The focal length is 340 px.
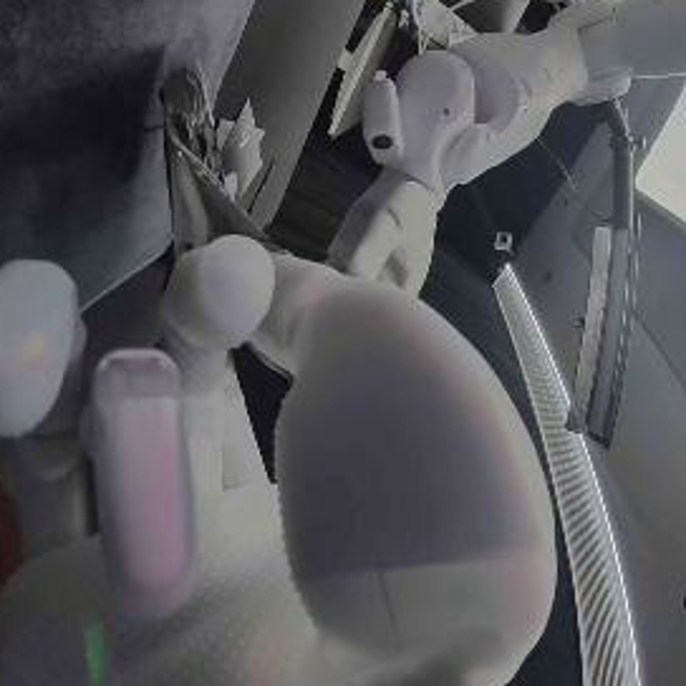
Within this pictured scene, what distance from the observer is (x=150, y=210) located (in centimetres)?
23.5

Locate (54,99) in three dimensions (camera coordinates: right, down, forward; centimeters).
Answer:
(-12.9, -9.2, 10.2)

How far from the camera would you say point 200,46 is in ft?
0.62

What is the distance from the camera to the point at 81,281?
0.615 feet

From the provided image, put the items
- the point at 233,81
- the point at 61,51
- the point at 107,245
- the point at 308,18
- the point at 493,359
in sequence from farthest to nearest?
the point at 493,359
the point at 308,18
the point at 233,81
the point at 107,245
the point at 61,51

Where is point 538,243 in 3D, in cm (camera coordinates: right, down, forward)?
(169.7, -65.5, 266.2)

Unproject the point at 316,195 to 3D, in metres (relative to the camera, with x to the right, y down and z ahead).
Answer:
(-0.141, -0.687, 1.899)

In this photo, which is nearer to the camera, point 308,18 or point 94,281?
point 94,281

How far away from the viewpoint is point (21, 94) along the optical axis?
0.08m

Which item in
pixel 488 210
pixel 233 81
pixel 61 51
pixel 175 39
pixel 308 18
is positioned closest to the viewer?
pixel 61 51

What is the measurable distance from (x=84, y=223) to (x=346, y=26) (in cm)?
55.9

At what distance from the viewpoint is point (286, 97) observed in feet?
1.40

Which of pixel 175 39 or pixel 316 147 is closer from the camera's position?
pixel 175 39

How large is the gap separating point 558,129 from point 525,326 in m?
1.37

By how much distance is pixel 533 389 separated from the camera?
7.195 feet

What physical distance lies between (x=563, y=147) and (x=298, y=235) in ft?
8.13

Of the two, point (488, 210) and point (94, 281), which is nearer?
point (94, 281)

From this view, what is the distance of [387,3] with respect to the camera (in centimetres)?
128.6

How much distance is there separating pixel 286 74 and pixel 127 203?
28.1cm

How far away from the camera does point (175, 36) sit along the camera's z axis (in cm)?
16.1

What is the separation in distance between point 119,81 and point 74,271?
0.344ft

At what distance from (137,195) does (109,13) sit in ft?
0.39

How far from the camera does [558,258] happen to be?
2.42m
